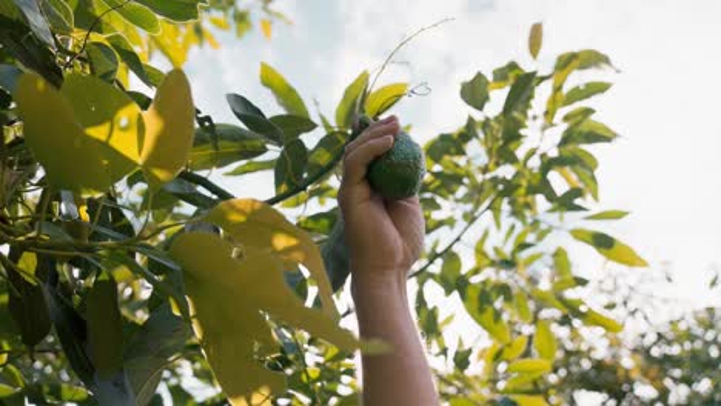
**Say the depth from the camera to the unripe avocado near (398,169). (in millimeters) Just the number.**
1356

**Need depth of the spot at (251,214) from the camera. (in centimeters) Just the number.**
98.1

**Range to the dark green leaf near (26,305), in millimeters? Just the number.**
1186

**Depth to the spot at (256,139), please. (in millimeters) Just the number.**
1344

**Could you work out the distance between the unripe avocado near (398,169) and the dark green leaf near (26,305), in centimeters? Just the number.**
37.8

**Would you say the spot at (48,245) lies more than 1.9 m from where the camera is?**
No.

